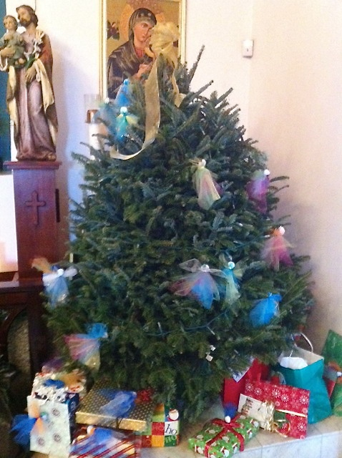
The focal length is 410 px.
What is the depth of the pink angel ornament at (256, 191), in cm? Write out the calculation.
Edge pixels: (265, 169), (262, 212)
Real size ≈ 16.8 cm
Size in pixels = √((265 − 262)² + (212 − 169)²) = 43 px
Distance from the camera = focal length × real size / size in pixels = 410 × 16.8 / 43 = 160.2 cm
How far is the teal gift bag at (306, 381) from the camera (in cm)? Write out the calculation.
Edge pixels: (286, 350), (328, 417)
Real size ≈ 31.9 cm
Size in pixels = √((328 − 286)² + (417 − 350)²) = 79 px
Distance from the camera = focal length × real size / size in pixels = 410 × 31.9 / 79 = 165.6 cm
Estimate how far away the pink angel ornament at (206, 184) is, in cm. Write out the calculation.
Edge pixels: (196, 161), (211, 206)
Real size ≈ 16.0 cm
Size in pixels = √((211 − 196)² + (206 − 161)²) = 47 px
Distance from the camera = focal length × real size / size in pixels = 410 × 16.0 / 47 = 139.6 cm
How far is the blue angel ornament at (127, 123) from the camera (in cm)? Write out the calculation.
Edge pixels: (124, 106), (121, 140)
Real size ≈ 12.4 cm
Size in pixels = √((124 − 121)² + (140 − 106)²) = 34 px
Distance from the camera = focal length × real size / size in pixels = 410 × 12.4 / 34 = 149.5 cm
